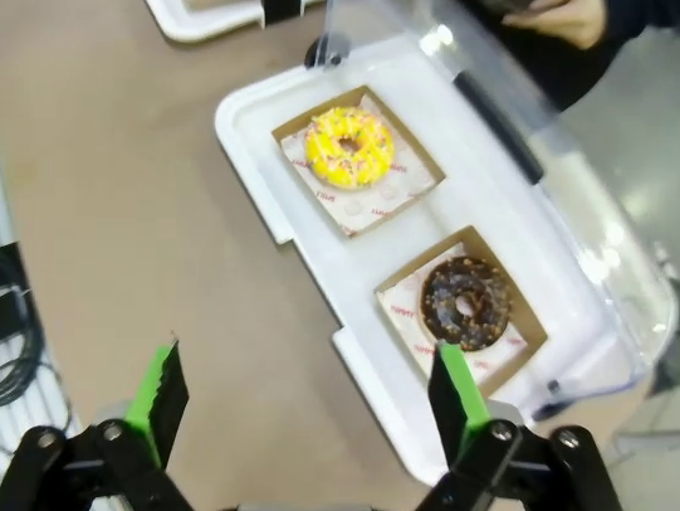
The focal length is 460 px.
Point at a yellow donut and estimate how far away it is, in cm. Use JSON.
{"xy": [348, 142], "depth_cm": 47.4}
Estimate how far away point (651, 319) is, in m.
0.26
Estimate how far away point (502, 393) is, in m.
0.40
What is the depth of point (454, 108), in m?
0.52
